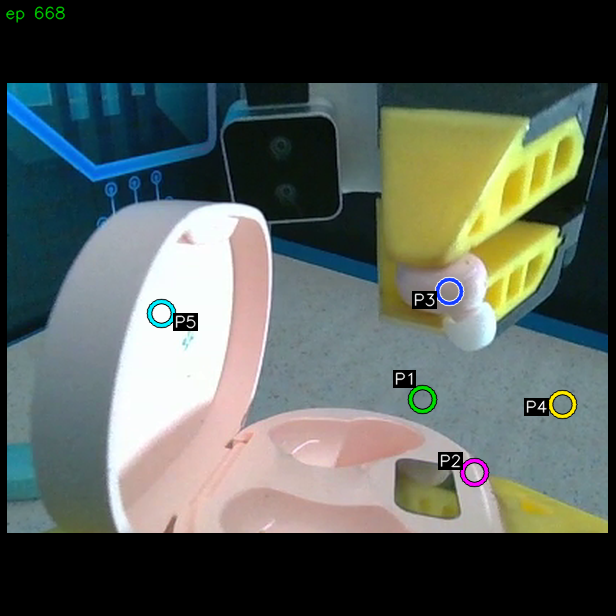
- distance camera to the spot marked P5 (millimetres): 71
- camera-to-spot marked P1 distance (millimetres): 551
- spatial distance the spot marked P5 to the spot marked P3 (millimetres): 70
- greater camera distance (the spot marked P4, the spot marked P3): spot marked P4
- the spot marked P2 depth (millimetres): 78
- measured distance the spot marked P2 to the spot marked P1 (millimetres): 486
